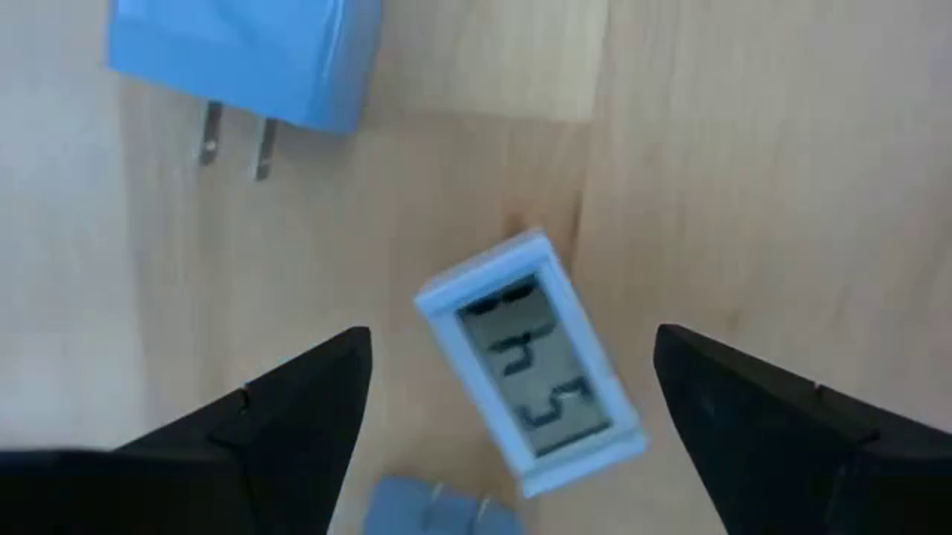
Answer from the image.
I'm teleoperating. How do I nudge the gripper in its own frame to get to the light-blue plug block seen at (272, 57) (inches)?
Left: 1.9 inches; up: 2.4 inches; forward: 0.1 inches
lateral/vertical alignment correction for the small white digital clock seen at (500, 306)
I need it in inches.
Left: 0.2 inches; up: 0.2 inches
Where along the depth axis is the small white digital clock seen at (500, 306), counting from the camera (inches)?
Approx. 4.6 inches
